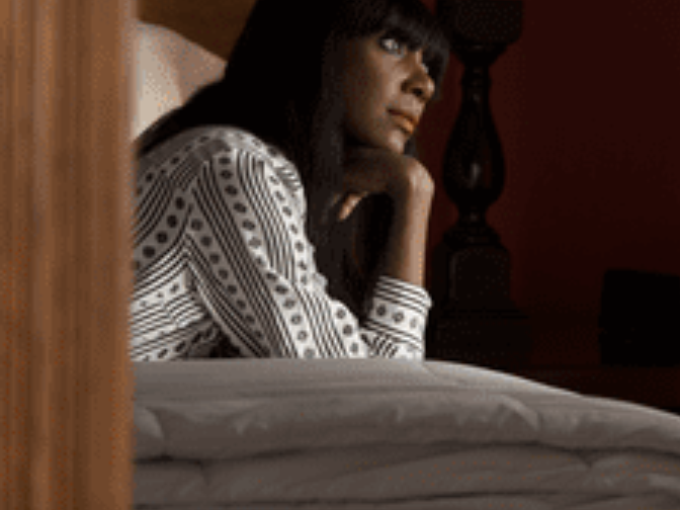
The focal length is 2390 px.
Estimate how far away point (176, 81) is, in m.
3.633
